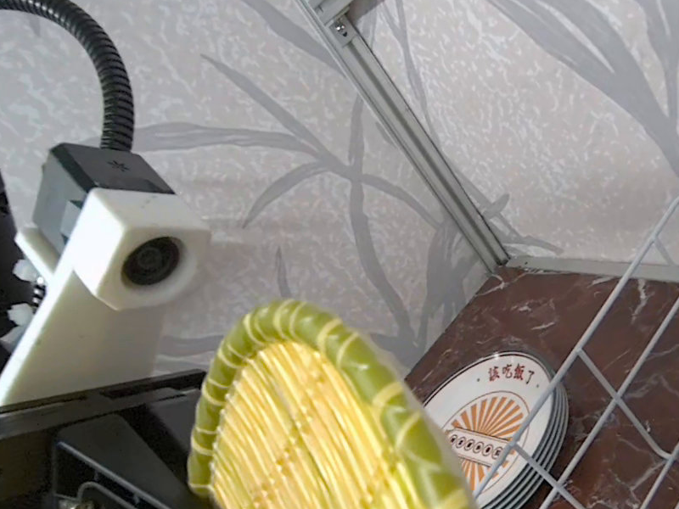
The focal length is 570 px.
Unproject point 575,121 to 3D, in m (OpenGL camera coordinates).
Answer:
(0.241, 0.129, -0.568)

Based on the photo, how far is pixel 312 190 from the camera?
811 mm

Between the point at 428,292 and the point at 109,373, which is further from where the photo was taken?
the point at 428,292

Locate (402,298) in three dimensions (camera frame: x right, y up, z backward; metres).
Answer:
(0.097, -0.061, -0.852)

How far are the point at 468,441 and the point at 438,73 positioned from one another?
1.342 ft

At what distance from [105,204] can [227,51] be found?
617 mm

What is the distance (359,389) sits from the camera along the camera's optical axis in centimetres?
9.9

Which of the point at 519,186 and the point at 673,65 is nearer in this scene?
the point at 673,65

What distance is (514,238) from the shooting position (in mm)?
816

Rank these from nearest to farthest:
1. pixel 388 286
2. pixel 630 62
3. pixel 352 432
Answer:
pixel 352 432
pixel 630 62
pixel 388 286

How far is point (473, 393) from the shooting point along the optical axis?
1.930 ft

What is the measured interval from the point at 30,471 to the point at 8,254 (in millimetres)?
100

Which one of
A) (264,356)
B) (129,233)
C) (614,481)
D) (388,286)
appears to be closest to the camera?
(264,356)

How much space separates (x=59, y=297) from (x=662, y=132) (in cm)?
47.9

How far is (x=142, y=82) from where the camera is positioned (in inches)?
29.67

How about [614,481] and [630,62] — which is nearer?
[614,481]

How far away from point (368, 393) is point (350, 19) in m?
0.75

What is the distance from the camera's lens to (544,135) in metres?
0.62

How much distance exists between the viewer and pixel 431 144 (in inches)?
32.53

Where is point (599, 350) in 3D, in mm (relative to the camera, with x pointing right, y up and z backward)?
(262, -89, -533)

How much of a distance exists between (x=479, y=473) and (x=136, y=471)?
37.4 cm

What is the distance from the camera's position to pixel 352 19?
0.79 meters

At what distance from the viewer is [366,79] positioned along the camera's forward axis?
0.80 metres
